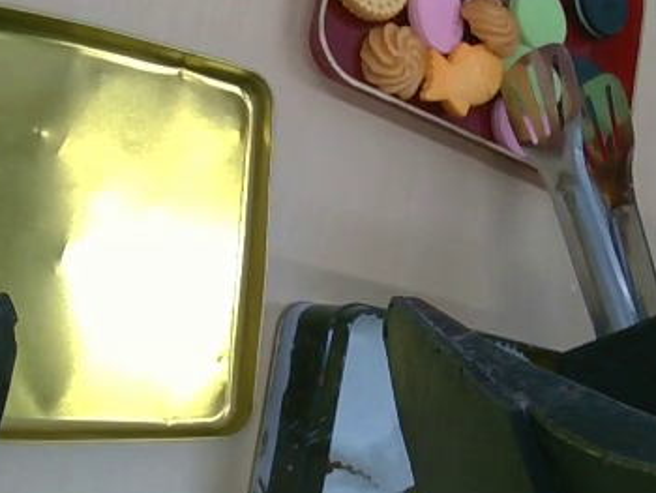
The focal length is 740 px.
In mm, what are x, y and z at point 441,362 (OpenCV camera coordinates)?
(18, 19, 121)

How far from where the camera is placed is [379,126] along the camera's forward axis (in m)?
0.41

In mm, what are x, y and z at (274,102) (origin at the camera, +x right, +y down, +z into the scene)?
(-27, -73, 369)

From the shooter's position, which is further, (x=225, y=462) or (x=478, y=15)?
(x=478, y=15)

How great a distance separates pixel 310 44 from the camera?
38.3cm

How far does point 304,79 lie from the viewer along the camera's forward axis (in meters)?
0.38

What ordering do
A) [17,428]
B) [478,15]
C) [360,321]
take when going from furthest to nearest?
[478,15]
[360,321]
[17,428]

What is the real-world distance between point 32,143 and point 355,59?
179 mm

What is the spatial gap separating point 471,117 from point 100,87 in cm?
22.1

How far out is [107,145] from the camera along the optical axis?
31.8cm

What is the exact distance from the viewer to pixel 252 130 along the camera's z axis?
14.13 inches

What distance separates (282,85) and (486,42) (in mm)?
133

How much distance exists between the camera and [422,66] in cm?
40.6

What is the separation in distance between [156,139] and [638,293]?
24.4 centimetres

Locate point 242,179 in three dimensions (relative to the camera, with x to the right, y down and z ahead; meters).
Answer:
(-0.042, -0.033, 0.356)

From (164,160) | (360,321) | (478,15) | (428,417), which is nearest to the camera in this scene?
(428,417)

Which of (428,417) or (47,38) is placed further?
(47,38)

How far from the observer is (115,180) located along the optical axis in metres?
0.32

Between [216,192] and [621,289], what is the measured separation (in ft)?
0.66

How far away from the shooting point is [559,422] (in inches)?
3.43

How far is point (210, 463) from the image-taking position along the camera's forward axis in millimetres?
340

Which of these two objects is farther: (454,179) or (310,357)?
(454,179)

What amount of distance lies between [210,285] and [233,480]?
9.3 centimetres
